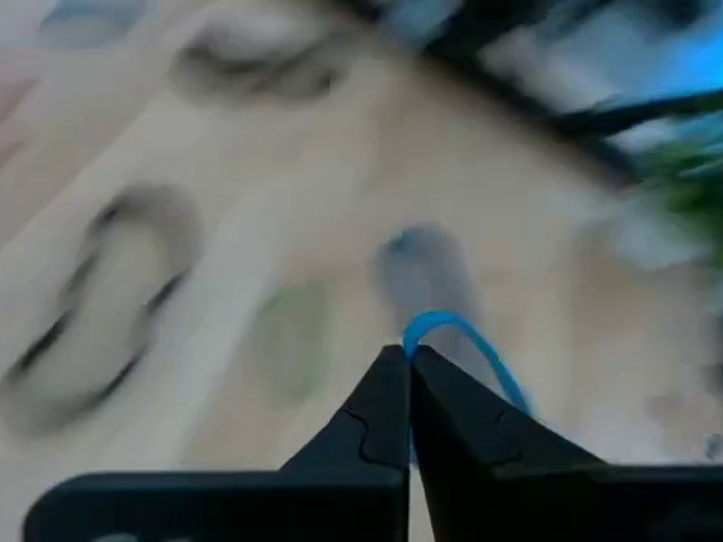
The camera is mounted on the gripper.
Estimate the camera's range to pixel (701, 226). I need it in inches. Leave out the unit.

16.1

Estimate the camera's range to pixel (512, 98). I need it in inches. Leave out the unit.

20.7

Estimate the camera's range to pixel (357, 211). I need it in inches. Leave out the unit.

14.8

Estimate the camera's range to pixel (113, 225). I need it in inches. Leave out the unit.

11.7

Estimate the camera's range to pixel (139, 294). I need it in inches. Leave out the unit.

11.0

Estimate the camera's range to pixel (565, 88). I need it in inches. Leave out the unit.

22.2

